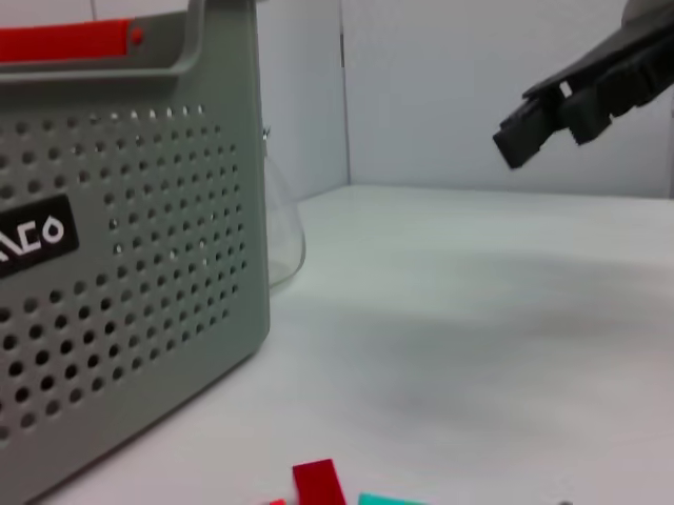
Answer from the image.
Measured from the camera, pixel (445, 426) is 284 mm away.
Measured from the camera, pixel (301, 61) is 779 mm away.
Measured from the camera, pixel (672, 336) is 358 mm away.
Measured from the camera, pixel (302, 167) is 804 mm away.
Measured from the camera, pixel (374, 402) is 308 mm away.
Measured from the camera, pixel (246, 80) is 322 mm away.
